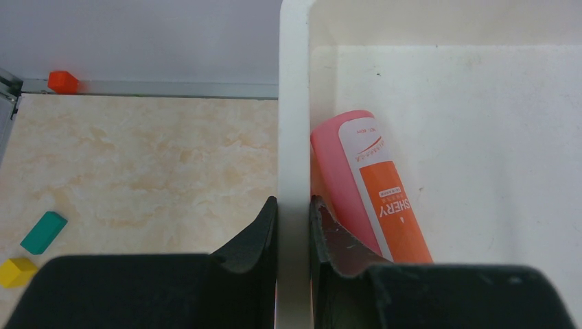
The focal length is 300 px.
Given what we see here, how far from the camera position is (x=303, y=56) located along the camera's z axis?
147 mm

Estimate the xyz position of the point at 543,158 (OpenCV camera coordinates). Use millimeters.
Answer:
(138, -3, 163)

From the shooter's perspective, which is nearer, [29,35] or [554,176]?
[554,176]

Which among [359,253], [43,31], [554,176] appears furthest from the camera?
[43,31]

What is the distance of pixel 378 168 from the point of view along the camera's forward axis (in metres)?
0.146

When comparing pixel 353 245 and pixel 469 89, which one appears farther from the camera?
pixel 469 89

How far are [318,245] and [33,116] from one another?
1.744ft

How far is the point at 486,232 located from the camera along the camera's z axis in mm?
154

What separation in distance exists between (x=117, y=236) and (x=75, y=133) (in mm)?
166

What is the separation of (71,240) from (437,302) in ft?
1.572

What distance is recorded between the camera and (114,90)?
1.492 feet

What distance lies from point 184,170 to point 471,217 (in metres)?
0.353

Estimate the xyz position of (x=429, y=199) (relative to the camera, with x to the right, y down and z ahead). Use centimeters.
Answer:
(7.2, 1.9, 15.9)

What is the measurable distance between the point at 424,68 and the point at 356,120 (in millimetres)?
64

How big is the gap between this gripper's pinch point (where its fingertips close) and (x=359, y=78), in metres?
0.087

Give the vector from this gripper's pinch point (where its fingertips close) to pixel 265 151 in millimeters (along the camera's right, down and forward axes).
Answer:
(-42, -38, 264)

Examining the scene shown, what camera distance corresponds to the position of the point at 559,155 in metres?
0.163

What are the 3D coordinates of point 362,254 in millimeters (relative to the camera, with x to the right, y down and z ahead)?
(18, 24, 78)

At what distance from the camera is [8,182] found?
1.334ft

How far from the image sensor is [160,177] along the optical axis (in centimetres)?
40.5

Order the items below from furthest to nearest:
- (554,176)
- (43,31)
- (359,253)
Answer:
(43,31), (554,176), (359,253)

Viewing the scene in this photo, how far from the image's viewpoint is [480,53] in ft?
0.589

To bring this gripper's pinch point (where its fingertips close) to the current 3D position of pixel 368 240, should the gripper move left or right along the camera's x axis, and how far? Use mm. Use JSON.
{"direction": "right", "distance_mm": 34}

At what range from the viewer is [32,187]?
1.327 feet

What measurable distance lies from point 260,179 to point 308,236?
0.285 metres

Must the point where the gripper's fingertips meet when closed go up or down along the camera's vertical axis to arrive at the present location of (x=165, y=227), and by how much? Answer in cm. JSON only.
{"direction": "down", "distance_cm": 6.4}

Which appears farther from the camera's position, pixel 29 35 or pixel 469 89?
pixel 29 35
